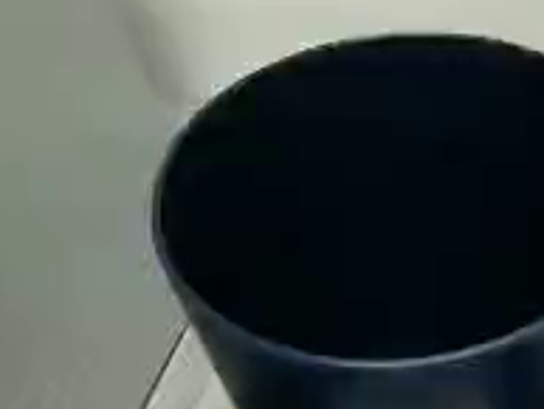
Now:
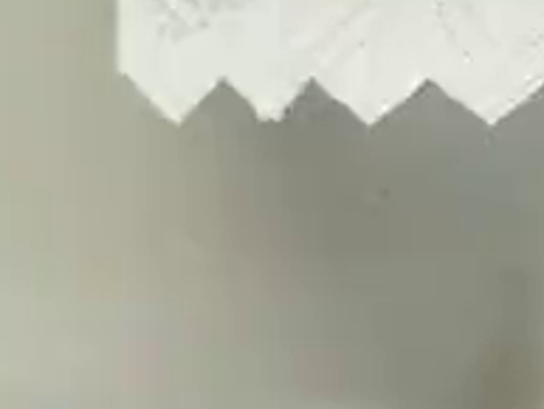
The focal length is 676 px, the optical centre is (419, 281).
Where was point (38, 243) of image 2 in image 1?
out of view
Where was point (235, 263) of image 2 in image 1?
out of view
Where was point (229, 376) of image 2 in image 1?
out of view
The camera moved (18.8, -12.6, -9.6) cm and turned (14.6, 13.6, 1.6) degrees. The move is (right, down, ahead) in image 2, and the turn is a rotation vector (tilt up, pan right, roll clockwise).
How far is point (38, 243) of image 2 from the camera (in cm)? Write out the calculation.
Same point in image 1: out of view, so can't triangulate
Depth by eye ≈ 40.0 cm
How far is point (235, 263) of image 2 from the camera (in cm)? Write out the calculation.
Same point in image 1: out of view, so can't triangulate
Depth by eye ≈ 40.6 cm
